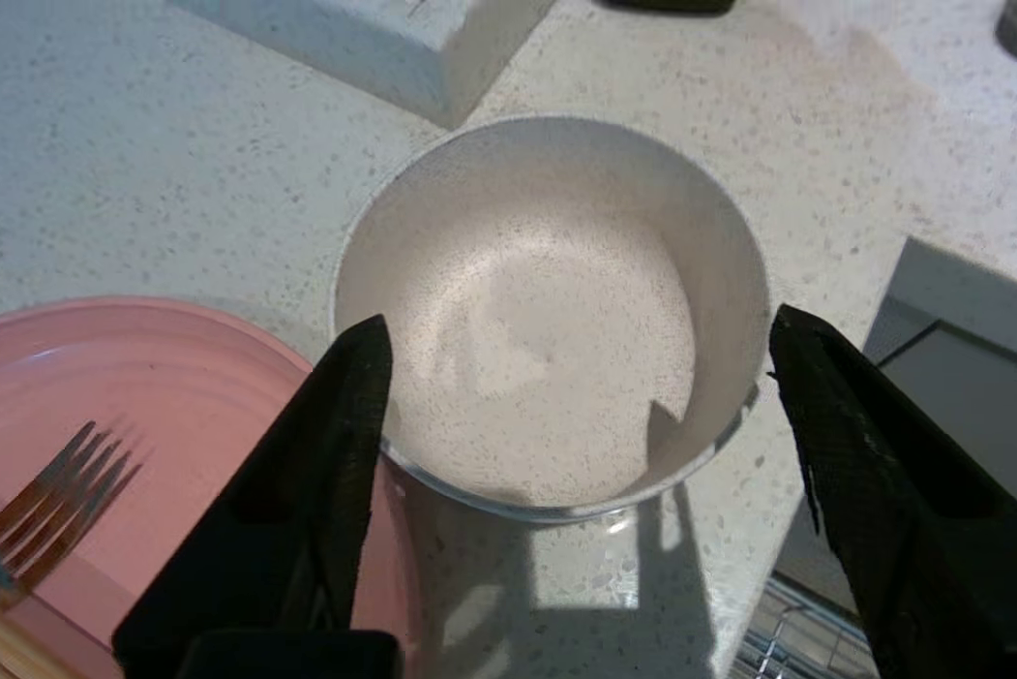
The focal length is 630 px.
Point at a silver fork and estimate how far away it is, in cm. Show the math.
Location: (2, 560)
Edges: (20, 491), (71, 549)
Span in the image = √((71 - 20)² + (549 - 491)²) = 77 px
Physical span ≈ 2.5 cm
Distance from the camera = focal length × physical span / span in the image = 630 × 2.5 / 77 = 20.5 cm
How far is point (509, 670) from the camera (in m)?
0.186
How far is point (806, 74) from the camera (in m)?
0.264
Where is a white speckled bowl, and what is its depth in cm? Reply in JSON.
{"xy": [553, 260], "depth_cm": 22.3}
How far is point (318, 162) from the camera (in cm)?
24.5
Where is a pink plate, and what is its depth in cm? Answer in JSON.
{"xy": [153, 366], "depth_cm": 20.5}
